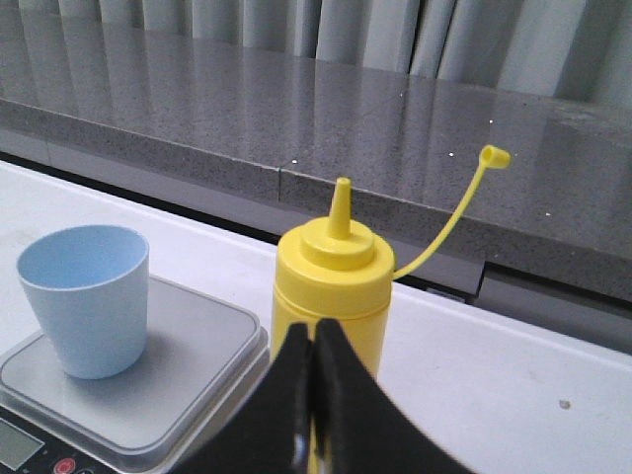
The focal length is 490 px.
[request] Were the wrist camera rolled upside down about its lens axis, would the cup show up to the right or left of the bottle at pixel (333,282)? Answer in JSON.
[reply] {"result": "right"}
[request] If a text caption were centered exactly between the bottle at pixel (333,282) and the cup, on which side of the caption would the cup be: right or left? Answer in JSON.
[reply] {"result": "left"}
